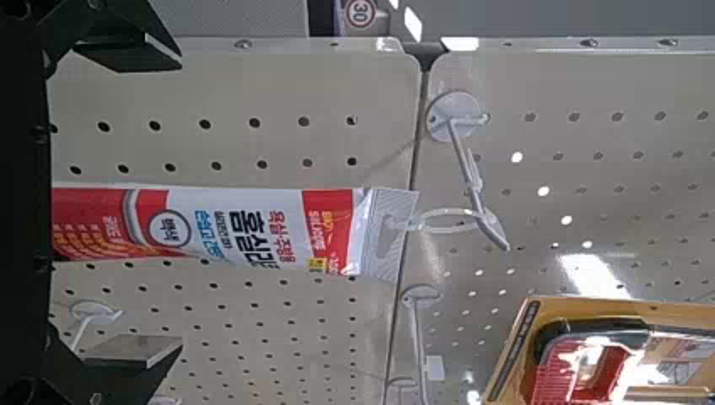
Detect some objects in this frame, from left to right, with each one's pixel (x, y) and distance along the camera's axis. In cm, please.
white metal hook: [88, 313], 31.1 cm
red white sealant tube: [326, 232], 14.3 cm
white metal hook: [415, 297], 33.1 cm
white metal hook: [452, 117], 21.9 cm

